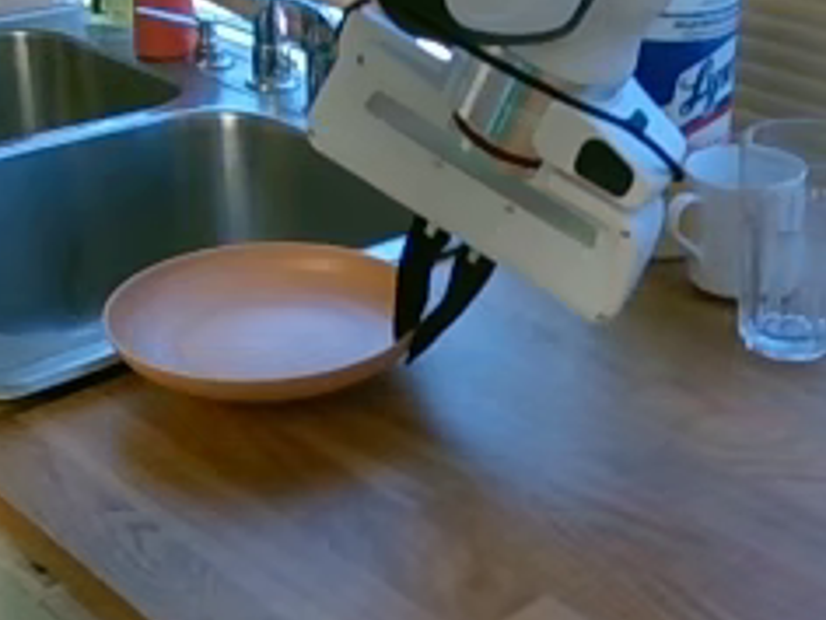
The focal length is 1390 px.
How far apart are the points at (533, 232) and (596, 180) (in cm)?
5.9
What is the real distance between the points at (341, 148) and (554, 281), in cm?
13.6
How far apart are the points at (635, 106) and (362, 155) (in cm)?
15.0
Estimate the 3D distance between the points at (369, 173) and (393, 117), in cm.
3.6
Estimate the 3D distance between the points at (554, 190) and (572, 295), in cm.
5.9
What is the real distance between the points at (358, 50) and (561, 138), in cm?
12.3
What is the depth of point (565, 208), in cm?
71.6
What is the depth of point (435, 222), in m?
0.76
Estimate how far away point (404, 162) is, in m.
0.73
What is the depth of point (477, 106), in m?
0.68
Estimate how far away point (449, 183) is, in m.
0.73
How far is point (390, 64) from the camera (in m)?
0.71
